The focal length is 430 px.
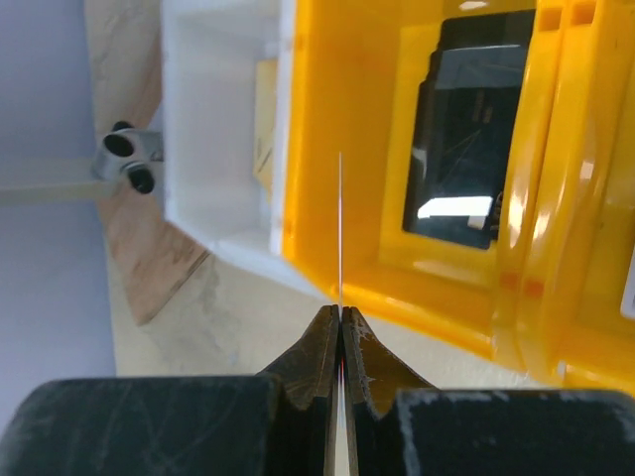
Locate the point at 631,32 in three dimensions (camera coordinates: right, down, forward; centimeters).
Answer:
(12.3, -8.1, 16.0)

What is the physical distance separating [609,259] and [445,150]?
0.10 meters

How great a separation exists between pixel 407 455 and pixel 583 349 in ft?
0.61

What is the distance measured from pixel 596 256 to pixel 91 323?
2.374ft

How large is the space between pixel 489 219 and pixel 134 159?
1.109 feet

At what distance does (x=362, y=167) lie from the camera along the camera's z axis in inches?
9.91

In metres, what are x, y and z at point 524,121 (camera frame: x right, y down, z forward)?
(0.070, -0.040, 0.142)

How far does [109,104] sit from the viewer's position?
23.57 inches

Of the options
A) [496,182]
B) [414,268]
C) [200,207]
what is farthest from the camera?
[200,207]

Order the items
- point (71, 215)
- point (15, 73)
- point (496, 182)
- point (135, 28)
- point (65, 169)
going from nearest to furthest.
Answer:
point (496, 182) < point (65, 169) < point (135, 28) < point (15, 73) < point (71, 215)

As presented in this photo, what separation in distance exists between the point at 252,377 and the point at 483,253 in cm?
21.5

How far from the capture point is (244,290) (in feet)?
1.36

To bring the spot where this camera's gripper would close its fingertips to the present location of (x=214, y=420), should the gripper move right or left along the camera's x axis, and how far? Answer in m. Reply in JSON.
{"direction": "left", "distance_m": 0.016}

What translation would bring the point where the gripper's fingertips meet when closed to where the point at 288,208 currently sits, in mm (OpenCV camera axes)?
(-23, -43, 76)

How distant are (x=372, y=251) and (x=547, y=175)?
0.15 metres

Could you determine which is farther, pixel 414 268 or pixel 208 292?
pixel 208 292

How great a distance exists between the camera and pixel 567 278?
16.3 centimetres

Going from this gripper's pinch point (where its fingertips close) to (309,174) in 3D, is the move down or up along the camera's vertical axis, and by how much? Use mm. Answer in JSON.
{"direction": "up", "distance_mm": 61}

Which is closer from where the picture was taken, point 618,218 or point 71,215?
point 618,218

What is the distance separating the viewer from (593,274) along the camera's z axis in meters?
0.19

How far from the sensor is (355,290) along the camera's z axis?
0.24m

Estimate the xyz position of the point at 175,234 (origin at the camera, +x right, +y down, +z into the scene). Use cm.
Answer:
(-15.3, -0.4, 47.6)

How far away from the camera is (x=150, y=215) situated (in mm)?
512

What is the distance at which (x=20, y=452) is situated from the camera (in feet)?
0.10

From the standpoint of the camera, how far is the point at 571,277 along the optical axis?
17.1cm

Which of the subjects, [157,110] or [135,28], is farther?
[135,28]

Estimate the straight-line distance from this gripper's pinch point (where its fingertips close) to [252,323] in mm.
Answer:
278
